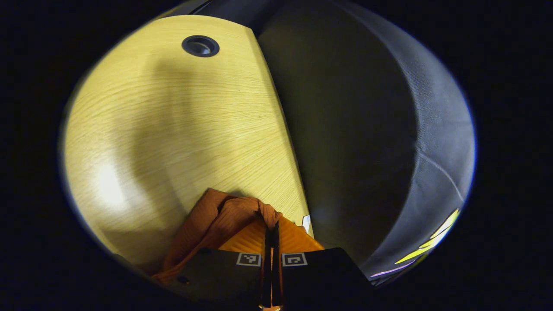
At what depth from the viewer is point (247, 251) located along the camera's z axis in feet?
0.233

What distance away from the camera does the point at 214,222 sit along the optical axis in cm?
9.7

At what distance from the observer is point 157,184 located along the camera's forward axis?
74mm

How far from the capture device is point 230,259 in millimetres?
54

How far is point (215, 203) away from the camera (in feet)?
0.342

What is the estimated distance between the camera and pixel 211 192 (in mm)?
106
